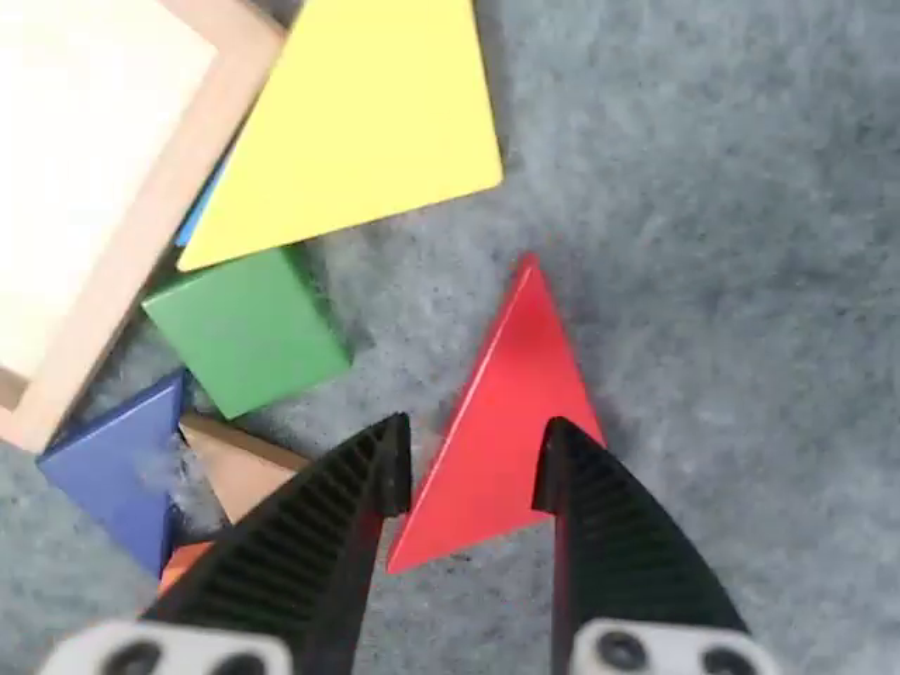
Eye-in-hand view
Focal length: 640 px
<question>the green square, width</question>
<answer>3.7 cm</answer>
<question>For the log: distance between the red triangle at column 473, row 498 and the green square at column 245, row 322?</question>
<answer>7.4 cm</answer>
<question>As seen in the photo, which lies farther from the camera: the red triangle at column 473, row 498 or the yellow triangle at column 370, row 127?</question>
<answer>the red triangle</answer>
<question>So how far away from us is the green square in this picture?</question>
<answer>15.0 cm</answer>
